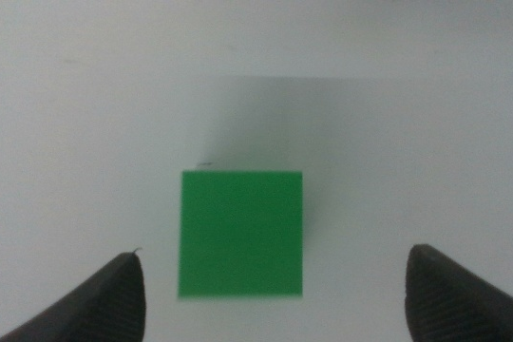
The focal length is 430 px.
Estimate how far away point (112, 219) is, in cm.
22.0
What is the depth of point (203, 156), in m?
0.225
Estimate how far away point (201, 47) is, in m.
0.229
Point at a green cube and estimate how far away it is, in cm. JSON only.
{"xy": [240, 234], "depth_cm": 17.1}
